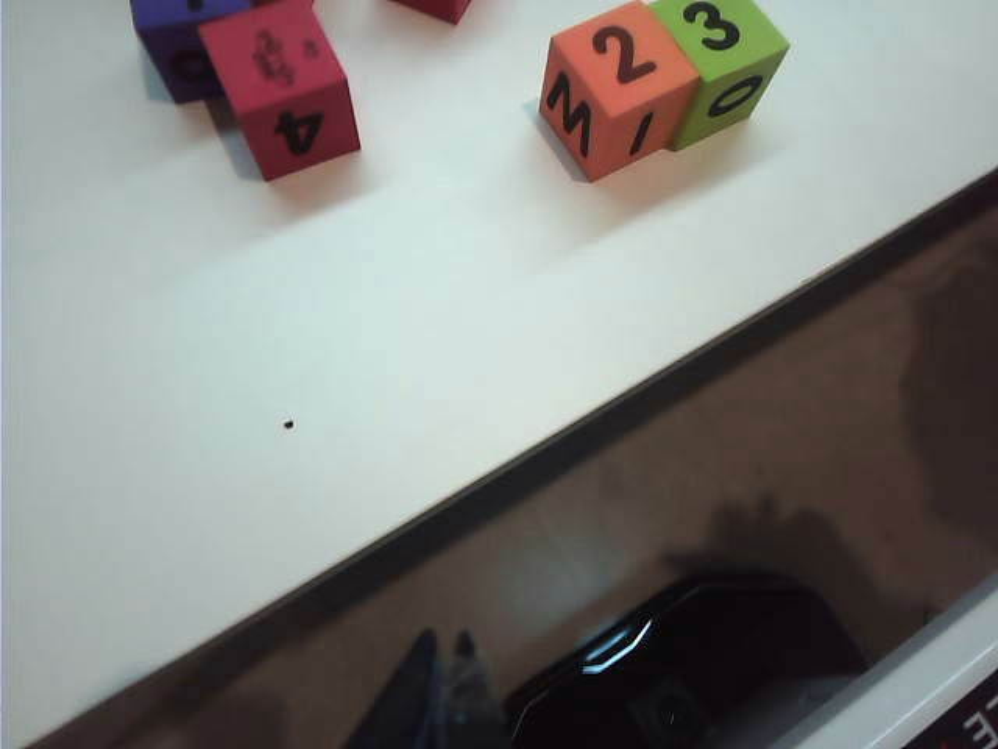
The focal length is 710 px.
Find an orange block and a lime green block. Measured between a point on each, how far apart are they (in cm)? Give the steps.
Orange block: pixel (621, 81), depth ≈ 31.8 cm
Lime green block: pixel (736, 50), depth ≈ 32.8 cm
Gap in the image plane ≈ 5.8 cm
Depth gap = 32.8 − 31.8 = 1.0 cm
Total distance = √(gap in the image plane² + depth gap²) = √(5.8² + 1.0²) = 5.9 cm
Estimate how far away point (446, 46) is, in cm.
37.9
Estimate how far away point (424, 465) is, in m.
0.31
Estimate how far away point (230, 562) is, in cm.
28.8
